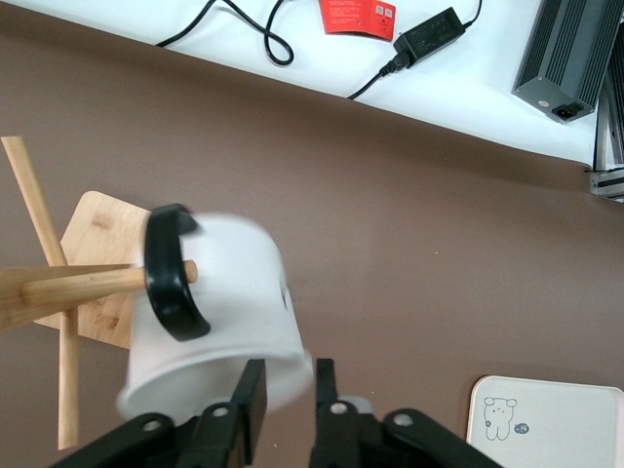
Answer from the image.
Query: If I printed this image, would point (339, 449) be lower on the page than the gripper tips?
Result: yes
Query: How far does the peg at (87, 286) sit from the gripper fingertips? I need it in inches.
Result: 3.7
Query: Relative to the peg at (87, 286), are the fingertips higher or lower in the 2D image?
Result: lower
